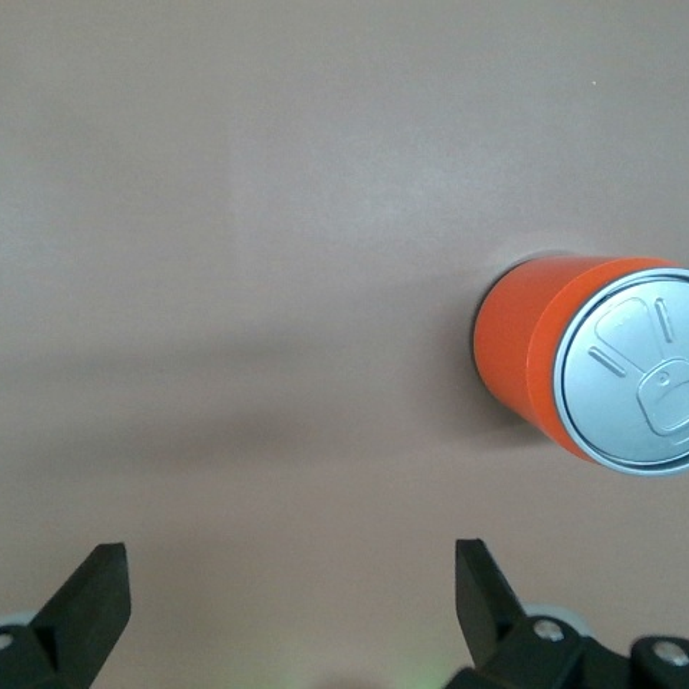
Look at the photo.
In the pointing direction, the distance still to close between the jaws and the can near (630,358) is 262 mm.
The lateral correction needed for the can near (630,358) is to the right.
